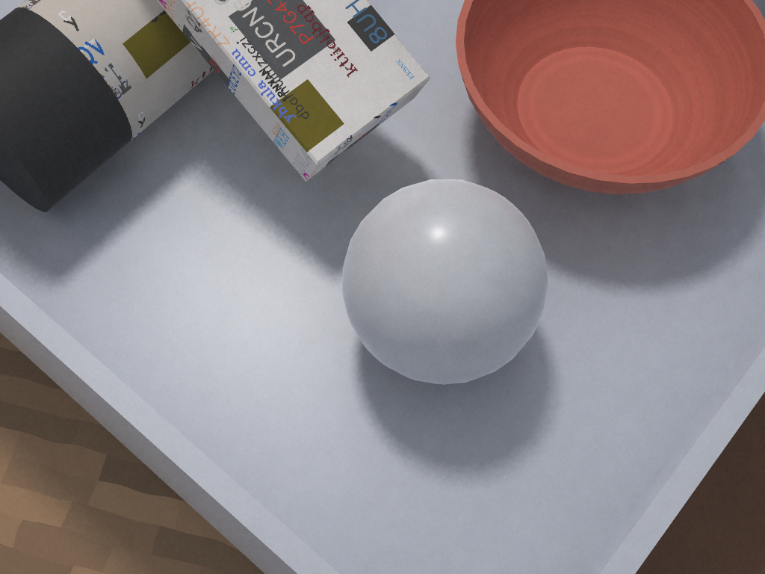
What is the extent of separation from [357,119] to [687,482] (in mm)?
160

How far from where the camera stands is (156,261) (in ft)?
1.18

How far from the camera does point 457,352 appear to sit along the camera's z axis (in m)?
0.29

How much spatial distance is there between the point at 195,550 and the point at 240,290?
0.09 metres

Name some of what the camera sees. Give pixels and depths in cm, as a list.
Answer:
- bowl (615, 86): 39.3 cm

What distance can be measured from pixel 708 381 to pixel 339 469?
0.13 m

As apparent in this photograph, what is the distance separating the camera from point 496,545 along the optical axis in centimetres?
31.5

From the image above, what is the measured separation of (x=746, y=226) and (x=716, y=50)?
0.229ft

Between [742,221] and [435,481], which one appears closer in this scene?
[435,481]

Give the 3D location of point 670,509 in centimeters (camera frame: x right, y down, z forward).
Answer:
(7.3, 5.6, 24.9)

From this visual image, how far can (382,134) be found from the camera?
0.39 m

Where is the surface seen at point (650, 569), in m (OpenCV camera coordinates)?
(0.086, 0.091, 0.316)

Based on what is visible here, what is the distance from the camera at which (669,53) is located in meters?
0.39

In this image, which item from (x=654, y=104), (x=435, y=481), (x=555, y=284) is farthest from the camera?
(x=654, y=104)

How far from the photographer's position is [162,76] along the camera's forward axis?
35.0cm

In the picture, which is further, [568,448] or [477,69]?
[477,69]

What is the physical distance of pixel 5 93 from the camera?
0.32 meters

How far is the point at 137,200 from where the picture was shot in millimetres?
370
